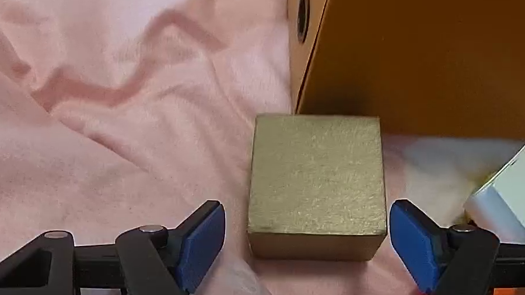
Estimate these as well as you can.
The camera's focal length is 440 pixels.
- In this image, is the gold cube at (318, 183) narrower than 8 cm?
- Yes.
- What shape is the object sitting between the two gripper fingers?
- It is shaped like a cube.
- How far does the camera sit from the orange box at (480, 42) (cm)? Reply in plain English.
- Approximately 19 cm.
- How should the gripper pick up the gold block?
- Grip opposite sides gently and evenly
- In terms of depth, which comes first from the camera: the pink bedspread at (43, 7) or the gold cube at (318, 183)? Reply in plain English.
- The nearer one is the gold cube.
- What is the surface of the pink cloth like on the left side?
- Wrinkled, with soft folds
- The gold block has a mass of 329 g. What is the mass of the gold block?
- The gold block has a mass of 329 g.
